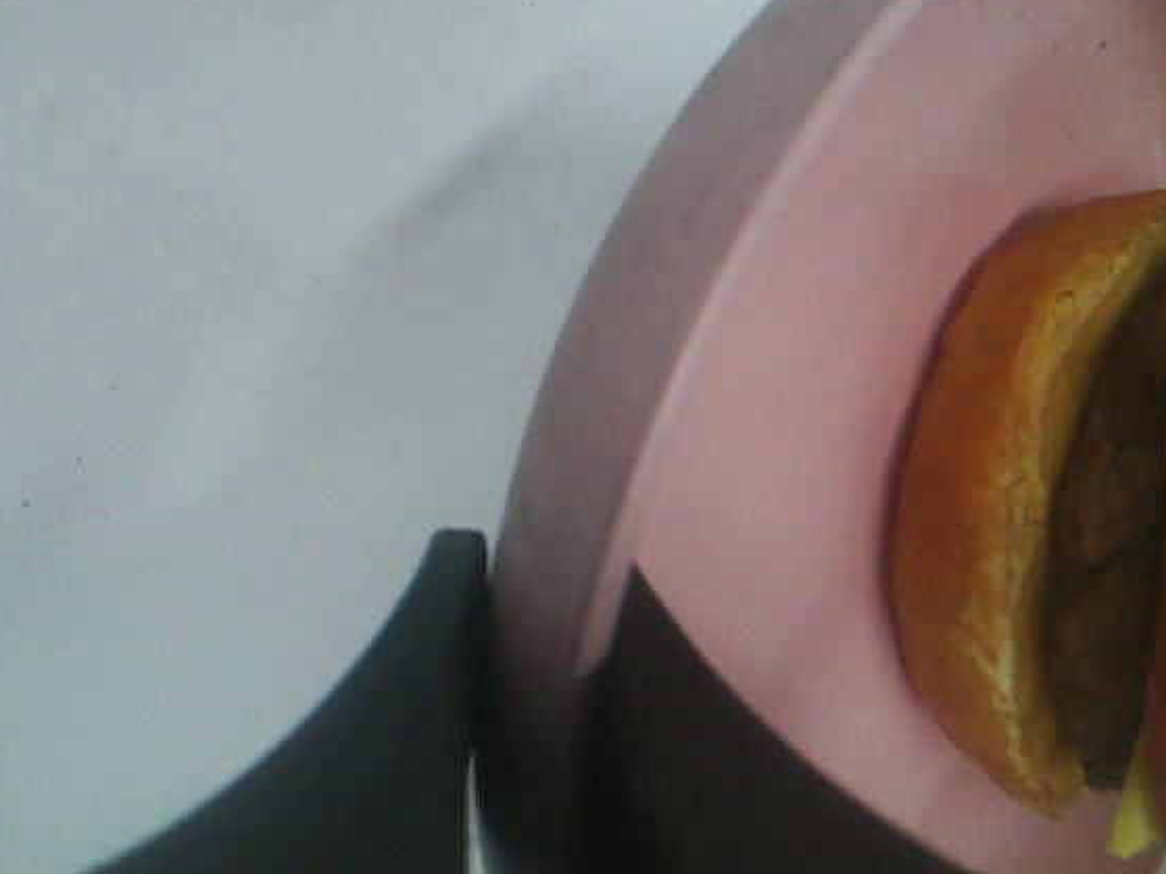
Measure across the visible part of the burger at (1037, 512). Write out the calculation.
Real span ≈ 8.3 cm
Endpoints: (1015, 798), (1061, 209)
Span in pixels = √((1061 - 1015)² + (798 - 209)²) = 591 px
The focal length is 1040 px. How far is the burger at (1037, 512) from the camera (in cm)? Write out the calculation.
Depth = focal length × real span / span in pixels = 1040 × 8.3 / 591 = 14.6 cm
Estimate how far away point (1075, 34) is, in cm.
14.5
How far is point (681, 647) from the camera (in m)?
0.09
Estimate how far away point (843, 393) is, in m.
0.14
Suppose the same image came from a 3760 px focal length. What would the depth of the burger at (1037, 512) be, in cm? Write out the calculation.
Depth = focal length × real span / span in pixels = 3760 × 8.3 / 591 = 52.8 cm
